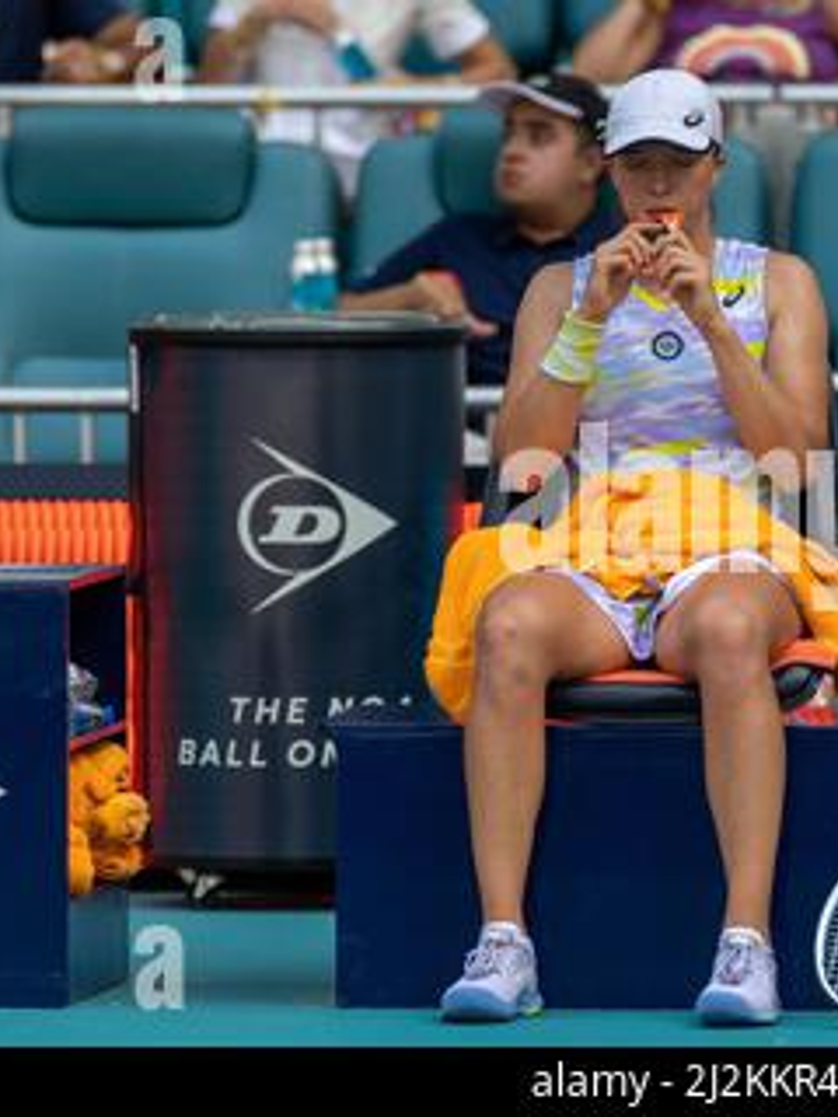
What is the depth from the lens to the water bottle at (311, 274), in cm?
1973.4
